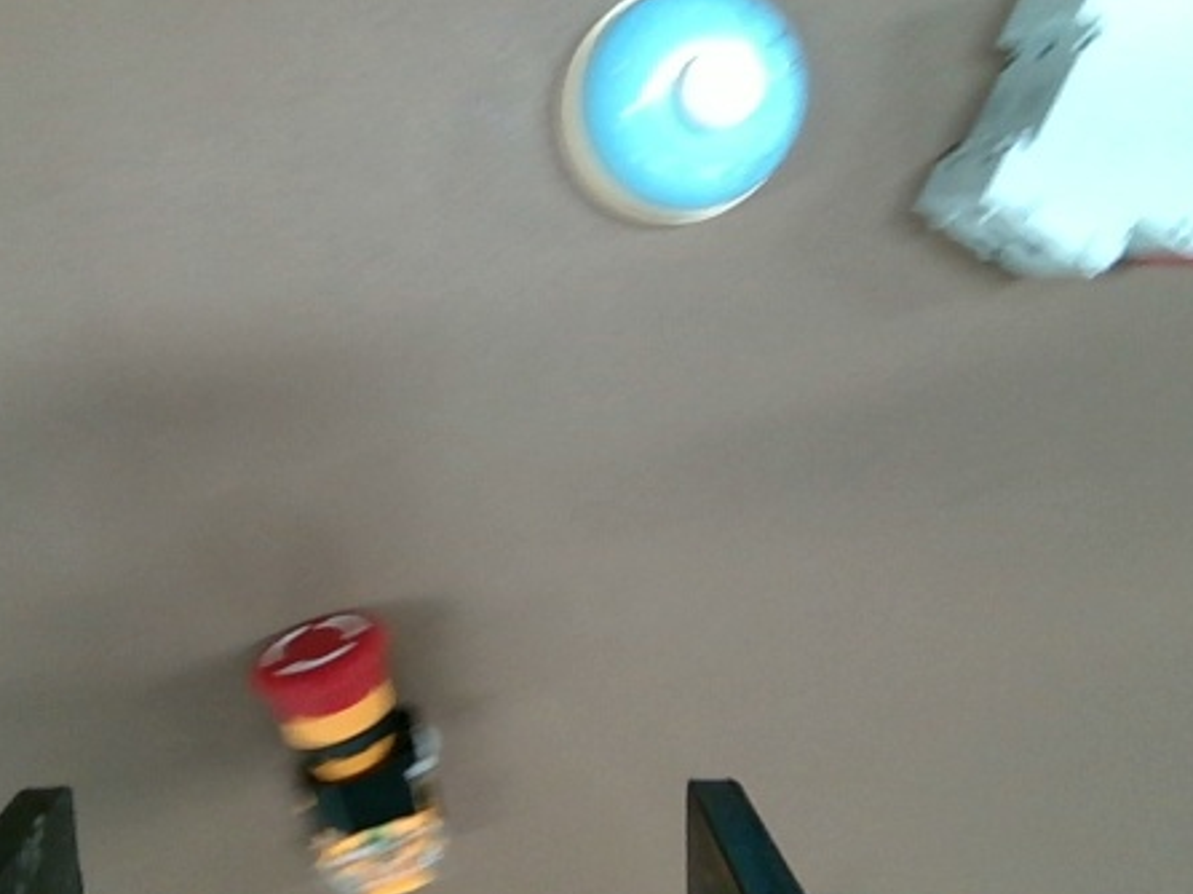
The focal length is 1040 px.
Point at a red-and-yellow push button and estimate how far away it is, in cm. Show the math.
Pixel: (351, 756)
Edges: (311, 619), (407, 892)
Apparent size = √((407 − 311)² + (892 − 619)²) = 289 px
Actual size ≈ 8.2 cm
Distance = focal length × actual size / apparent size = 1040 × 8.2 / 289 = 29.5 cm
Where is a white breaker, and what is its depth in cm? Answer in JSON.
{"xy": [1098, 113], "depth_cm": 27.2}
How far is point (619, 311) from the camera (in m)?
0.30
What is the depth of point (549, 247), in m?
0.30
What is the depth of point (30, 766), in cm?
30.5
